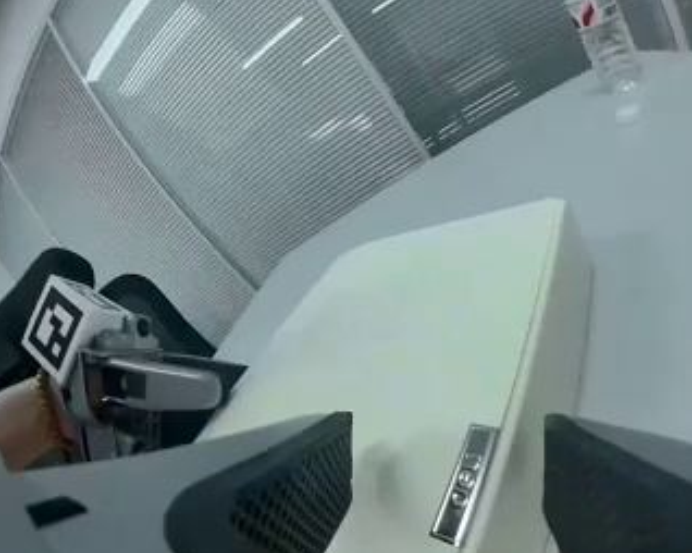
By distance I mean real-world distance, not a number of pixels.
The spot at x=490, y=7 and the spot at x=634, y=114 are 93.4 cm apart.
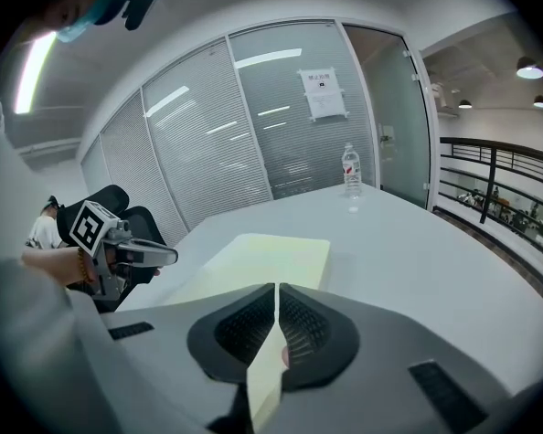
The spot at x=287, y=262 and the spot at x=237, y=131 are 125.1 cm apart.
